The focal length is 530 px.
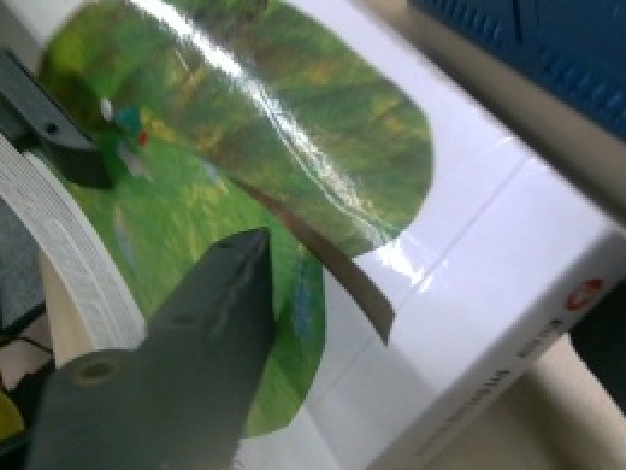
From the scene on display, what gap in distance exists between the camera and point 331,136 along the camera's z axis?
112 millimetres

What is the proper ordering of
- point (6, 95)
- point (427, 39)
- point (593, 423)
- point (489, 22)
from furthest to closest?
point (427, 39) > point (489, 22) > point (6, 95) > point (593, 423)

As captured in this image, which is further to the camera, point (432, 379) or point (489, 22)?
point (489, 22)

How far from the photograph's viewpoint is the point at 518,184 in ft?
0.235

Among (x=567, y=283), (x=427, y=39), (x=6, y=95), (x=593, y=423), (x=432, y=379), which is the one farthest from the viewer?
(x=427, y=39)

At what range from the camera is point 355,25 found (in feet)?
0.366

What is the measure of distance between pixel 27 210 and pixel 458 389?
156mm

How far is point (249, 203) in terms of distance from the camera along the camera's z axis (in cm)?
12.5

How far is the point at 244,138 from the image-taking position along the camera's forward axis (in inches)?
4.96

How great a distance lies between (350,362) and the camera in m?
0.105

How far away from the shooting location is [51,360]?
29.1 centimetres

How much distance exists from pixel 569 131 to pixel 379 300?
0.108 meters

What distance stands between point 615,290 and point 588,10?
9.7cm

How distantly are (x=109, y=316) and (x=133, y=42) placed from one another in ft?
0.261

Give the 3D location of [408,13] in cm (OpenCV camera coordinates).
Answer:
(4.4, -10.3, 23.8)

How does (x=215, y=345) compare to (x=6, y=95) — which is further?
(x=6, y=95)

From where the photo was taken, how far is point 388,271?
0.089m

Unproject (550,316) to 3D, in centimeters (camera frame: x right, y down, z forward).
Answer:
(3.6, 1.2, 7.5)

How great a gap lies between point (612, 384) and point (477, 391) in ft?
0.080

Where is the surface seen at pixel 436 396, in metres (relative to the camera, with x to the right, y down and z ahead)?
(0.023, 0.029, 0.093)

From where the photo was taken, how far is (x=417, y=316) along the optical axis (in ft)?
0.309
